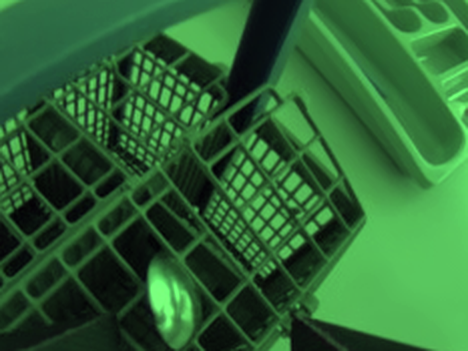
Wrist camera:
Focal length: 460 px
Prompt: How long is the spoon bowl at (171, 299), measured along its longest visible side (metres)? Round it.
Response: 0.03

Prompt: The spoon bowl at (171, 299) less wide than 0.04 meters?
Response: Yes.

